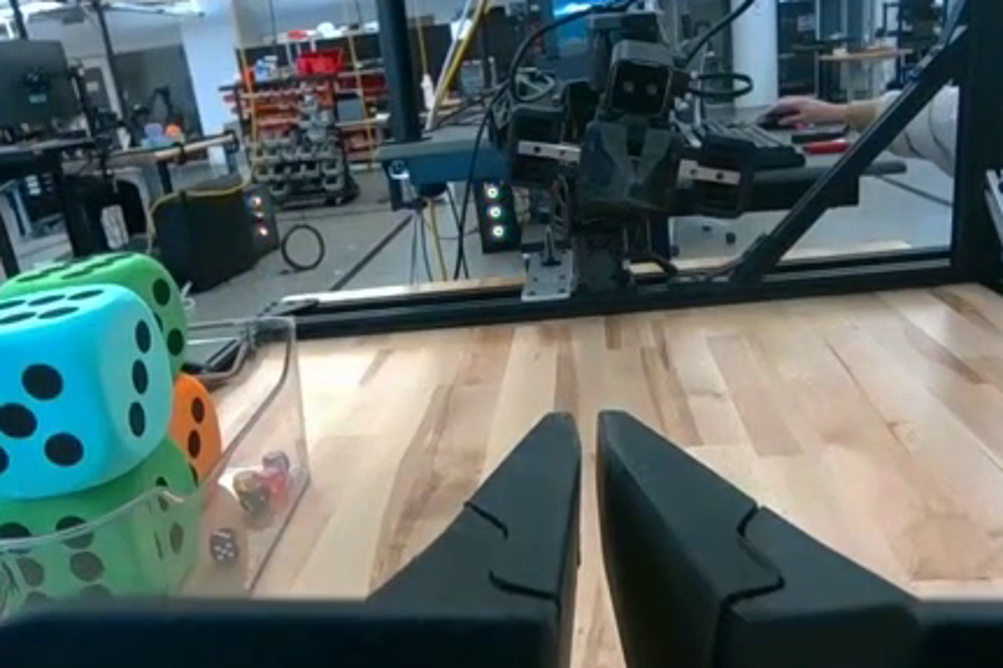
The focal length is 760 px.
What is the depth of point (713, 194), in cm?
60.2
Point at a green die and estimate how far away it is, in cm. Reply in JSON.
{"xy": [131, 557], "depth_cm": 35.9}
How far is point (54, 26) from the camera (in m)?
5.163
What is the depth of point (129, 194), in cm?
516.7
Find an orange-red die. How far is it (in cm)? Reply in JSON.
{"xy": [194, 415], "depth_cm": 48.4}
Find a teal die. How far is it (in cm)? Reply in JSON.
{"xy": [43, 368], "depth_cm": 31.7}
